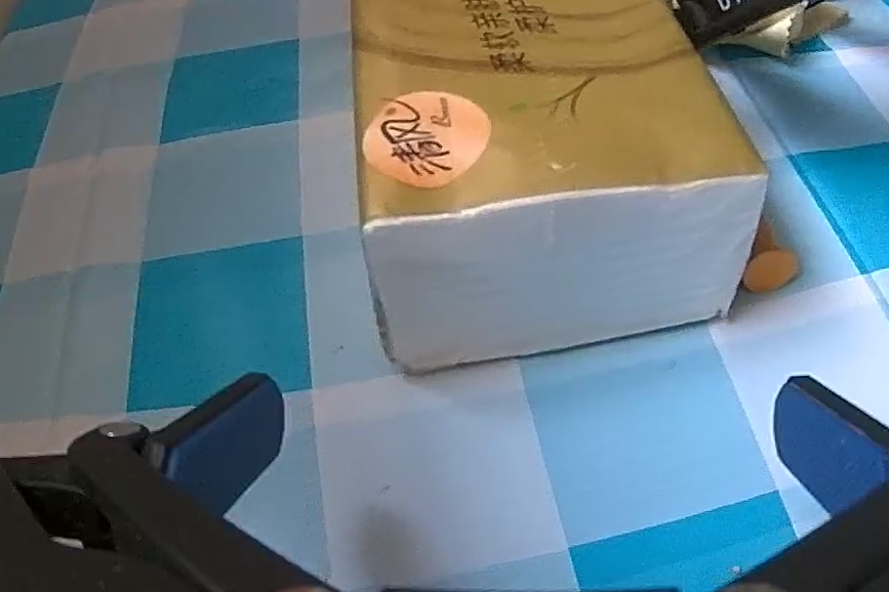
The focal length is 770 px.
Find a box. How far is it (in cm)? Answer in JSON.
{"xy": [563, 181], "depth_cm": 16.5}
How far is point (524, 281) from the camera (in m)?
0.178
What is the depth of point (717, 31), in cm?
21.9
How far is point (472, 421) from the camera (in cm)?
18.9
